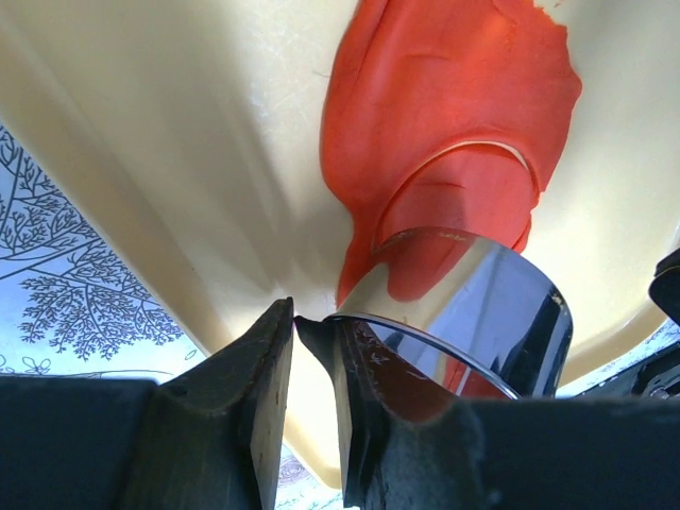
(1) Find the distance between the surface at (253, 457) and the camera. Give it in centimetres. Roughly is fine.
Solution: About 7 cm
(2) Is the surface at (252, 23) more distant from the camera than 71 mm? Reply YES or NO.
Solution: YES
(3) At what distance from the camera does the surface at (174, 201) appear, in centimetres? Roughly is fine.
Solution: About 12 cm
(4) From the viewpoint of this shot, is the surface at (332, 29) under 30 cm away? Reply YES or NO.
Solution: YES
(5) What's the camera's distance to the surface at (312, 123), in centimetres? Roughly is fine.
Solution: About 12 cm
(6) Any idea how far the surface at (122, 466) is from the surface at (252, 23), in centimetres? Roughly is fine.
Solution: About 9 cm
